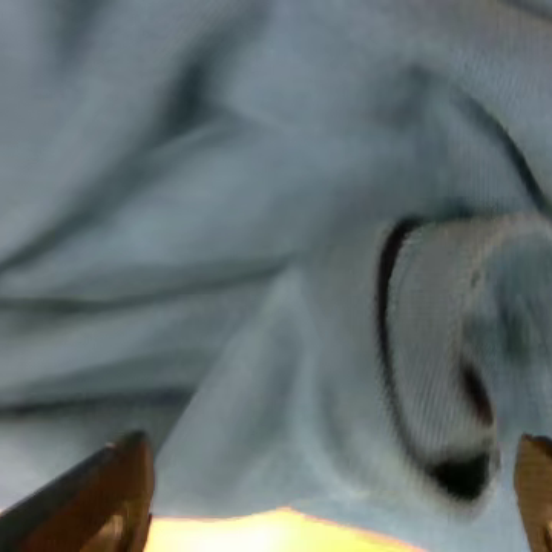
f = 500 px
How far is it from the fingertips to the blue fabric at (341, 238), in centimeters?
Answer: Distance is 7.0 cm.
